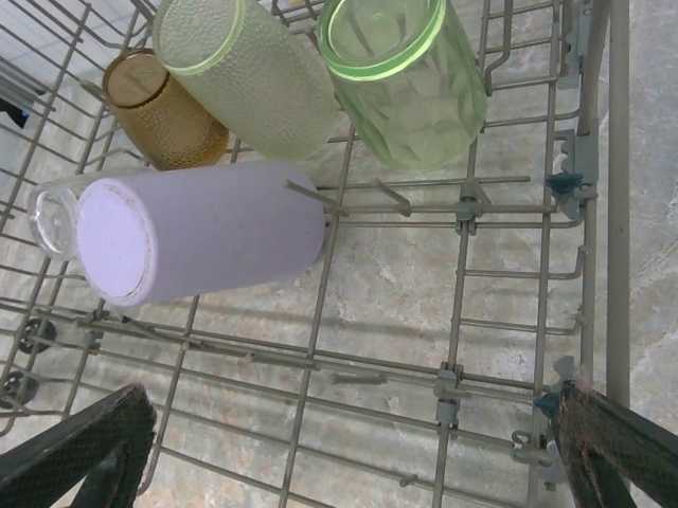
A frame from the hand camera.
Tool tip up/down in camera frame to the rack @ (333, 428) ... down
